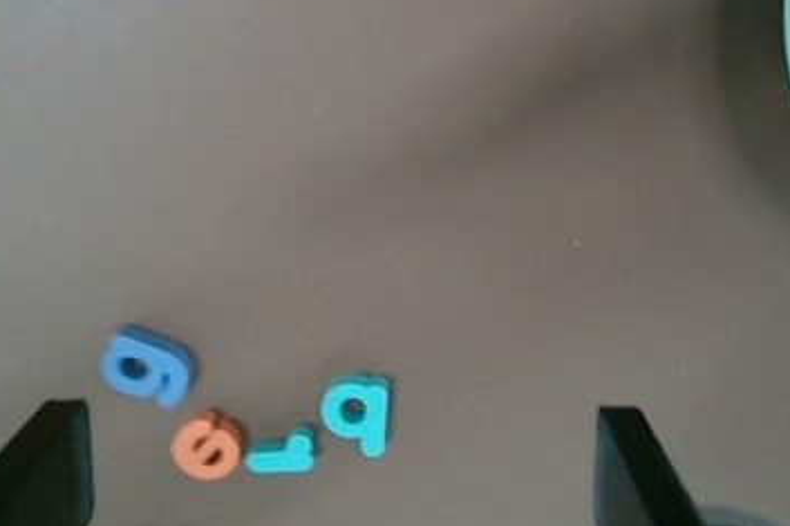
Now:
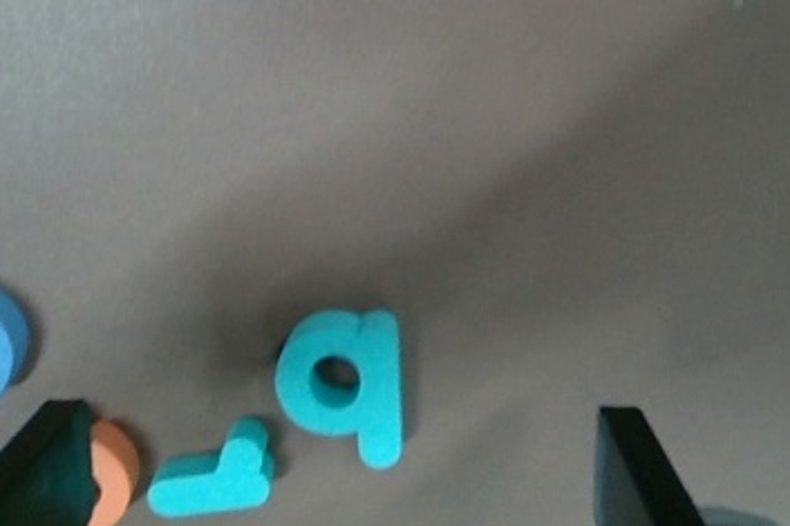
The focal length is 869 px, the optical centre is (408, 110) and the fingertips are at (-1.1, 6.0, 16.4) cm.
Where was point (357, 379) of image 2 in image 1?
[364, 410]
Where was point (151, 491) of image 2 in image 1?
[247, 457]
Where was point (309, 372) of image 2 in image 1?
[340, 405]
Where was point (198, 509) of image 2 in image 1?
[273, 469]
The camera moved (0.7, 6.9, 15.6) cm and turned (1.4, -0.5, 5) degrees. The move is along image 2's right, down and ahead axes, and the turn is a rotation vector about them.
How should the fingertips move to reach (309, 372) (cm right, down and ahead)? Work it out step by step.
Same point in image 1: (340, 405)
Lens distortion: small
Without the rotation = (340, 405) rotated by (-1.4, 0.5, -5) degrees = (374, 433)
Shift in x = 374 - 309 = 65 px
Pixels from centre = 374 - 408 = -34 px
Depth = (focal length * move right - pixels from centre * move ahead) / shift = (869 * 0.7 - (-34) * 15.6) / 65 = (608.3 - (-530.4)) / 65 = 1138.7 / 65 = 17.5 cm
Right of the camera = (x - centre x) * depth / focal length = (309 - 408) * 17.5 / 869 = -2.0 cm
Down from the camera = (y - centre y) * depth / focal length = (372 - 110) * 17.5 / 869 = 5.3 cm
From the fingertips = (right, down, depth) - fingertips = (-2.0, 5.3, 17.5) - (-1.1, 6.0, 16.4) = (-0.9, -0.7, 1.1) cm
Is that point where the fingertips would close? maybe
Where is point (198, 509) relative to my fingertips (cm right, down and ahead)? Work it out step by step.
Same point in image 1: (273, 469)
Lens distortion: small
Without the rotation = (273, 469) rotated by (-1.4, 0.5, -5) degrees = (312, 504)
Shift in x = 312 - 198 = 114 px
Pixels from centre = 312 - 408 = -96 px
Depth = (focal length * move right - pixels from centre * move ahead) / shift = (869 * 0.7 - (-96) * 15.6) / 114 = (608.3 - (-1497.6)) / 114 = 2105.9 / 114 = 18.5 cm
Right of the camera = (x - centre x) * depth / focal length = (198 - 408) * 18.5 / 869 = -4.5 cm
Down from the camera = (y - centre y) * depth / focal length = (509 - 110) * 18.5 / 869 = 8.5 cm
From the fingertips = (right, down, depth) - fingertips = (-4.5, 8.5, 18.5) - (-1.1, 6.0, 16.4) = (-3.4, 2.5, 2.1) cm
Is that point where the fingertips would close? no
